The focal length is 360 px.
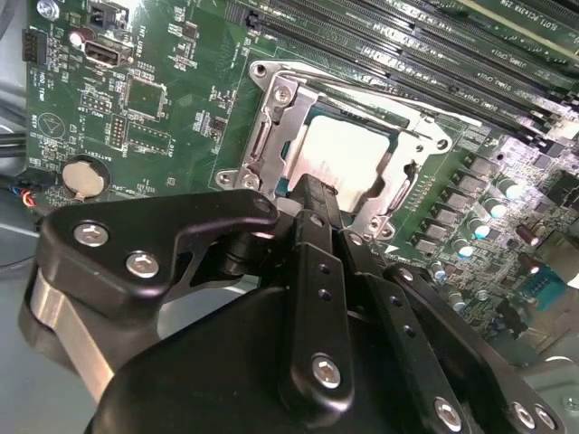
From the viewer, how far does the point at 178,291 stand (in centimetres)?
9.5

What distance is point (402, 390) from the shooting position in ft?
0.231

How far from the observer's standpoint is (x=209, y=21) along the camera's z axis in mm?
147

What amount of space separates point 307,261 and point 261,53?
10.4cm

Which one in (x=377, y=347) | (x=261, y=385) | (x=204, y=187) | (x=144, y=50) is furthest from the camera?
(x=204, y=187)

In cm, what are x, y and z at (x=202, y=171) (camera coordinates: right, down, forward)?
(-4.4, -2.2, 18.2)

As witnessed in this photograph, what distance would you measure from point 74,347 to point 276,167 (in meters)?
0.123

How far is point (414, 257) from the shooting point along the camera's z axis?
213mm

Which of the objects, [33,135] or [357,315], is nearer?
[357,315]

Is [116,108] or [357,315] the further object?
[116,108]

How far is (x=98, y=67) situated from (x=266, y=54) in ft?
0.243

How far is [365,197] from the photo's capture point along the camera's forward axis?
7.14 inches

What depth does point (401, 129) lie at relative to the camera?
0.167 meters

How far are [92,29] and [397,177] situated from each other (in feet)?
0.487

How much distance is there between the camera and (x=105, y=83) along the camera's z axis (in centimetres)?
15.9

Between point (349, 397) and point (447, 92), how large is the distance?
146 millimetres

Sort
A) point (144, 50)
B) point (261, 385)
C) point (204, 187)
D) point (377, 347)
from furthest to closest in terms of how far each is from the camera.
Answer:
point (204, 187) > point (144, 50) > point (377, 347) > point (261, 385)

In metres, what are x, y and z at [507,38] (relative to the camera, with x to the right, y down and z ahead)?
(0.093, -0.075, 0.150)

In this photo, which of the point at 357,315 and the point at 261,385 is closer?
the point at 261,385

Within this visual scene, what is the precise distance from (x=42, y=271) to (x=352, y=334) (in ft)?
0.220

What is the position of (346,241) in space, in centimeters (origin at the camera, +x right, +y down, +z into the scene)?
(2.0, 0.9, 12.2)

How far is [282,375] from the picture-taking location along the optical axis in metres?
0.062

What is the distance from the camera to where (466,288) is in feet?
0.746
